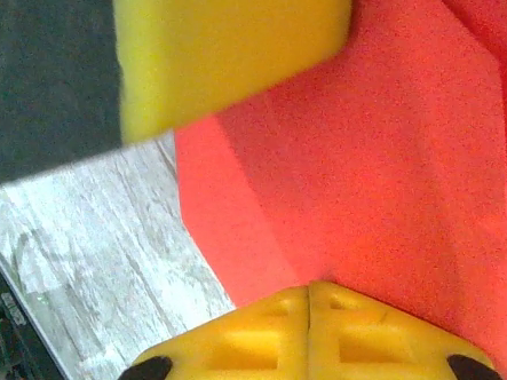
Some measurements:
Before approaching the red paper sheet near (355,176), how far must I move horizontally and vertically to be lined up? A rough figure will do. -> right 1 cm; up 3 cm
